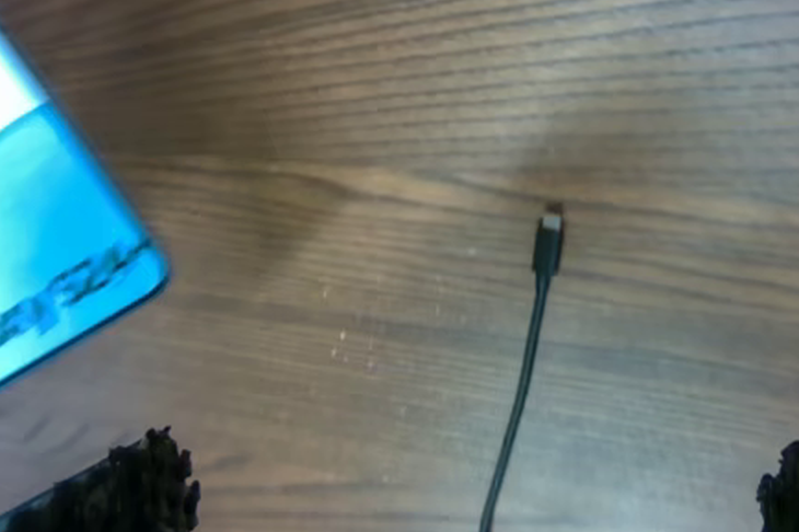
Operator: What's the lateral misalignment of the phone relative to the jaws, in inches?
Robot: left by 4.6 inches
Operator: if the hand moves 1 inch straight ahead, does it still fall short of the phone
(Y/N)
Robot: Y
